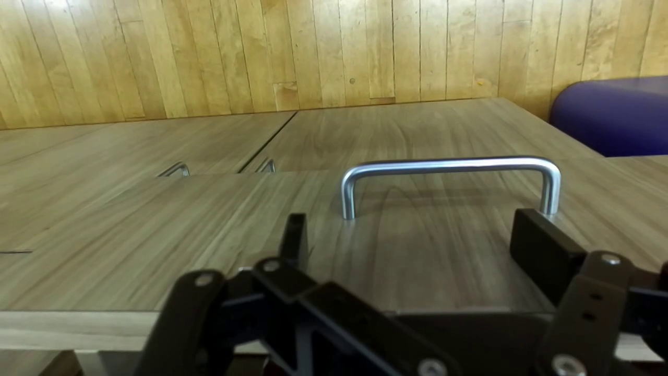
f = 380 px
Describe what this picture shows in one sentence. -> A black gripper is in front of a wood-grain drawer with a silver bar handle, with more wood-grain fronts, a wooden plank surface and a purple object behind it.
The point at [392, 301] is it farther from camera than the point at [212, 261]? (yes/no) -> no
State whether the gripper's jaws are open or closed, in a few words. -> Open, with nothing gripped
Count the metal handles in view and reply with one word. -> Three
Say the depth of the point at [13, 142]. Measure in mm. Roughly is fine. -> From the lens, the point at [13, 142] is about 788 mm away.
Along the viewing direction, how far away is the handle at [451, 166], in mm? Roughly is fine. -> The distance from the camera to the handle at [451, 166] is 193 mm.
